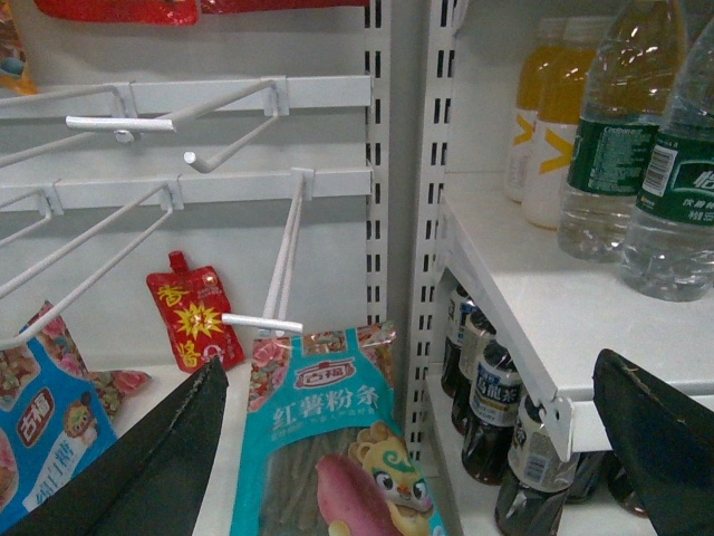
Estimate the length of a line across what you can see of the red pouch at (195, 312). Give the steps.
Real span ≈ 8.7 cm
Edges: (166, 323), (227, 300)
Span in the image = √((227 - 166)² + (323 - 300)²) = 65 px
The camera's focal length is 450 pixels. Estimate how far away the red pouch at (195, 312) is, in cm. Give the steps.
Distance from the camera = focal length · real span / span in the image = 450 · 8.7 / 65 = 60.2 cm
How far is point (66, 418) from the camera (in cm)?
36.7
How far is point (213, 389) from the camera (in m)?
0.092
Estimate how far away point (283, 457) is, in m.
0.461
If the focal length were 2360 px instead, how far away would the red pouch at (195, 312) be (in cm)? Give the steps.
Distance from the camera = focal length · real span / span in the image = 2360 · 8.7 / 65 = 315.9 cm
